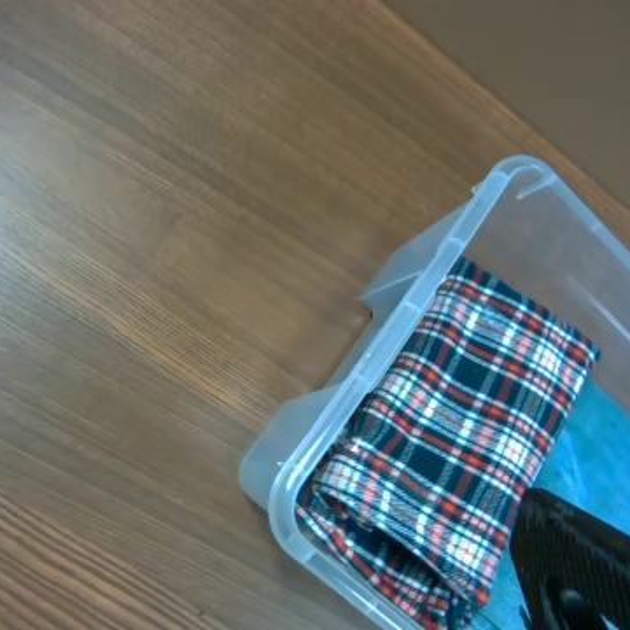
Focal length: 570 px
What side-to-side motion aligns the claw with the plaid cloth at (422, 478) (centimetres)? No need to be exact. Answer in JSON. Count right as positive. Answer: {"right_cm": 11}
The plaid cloth at (422, 478) is how far from the camera (centimetres)? No need to be exact. Answer in JSON. Answer: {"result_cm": 36}
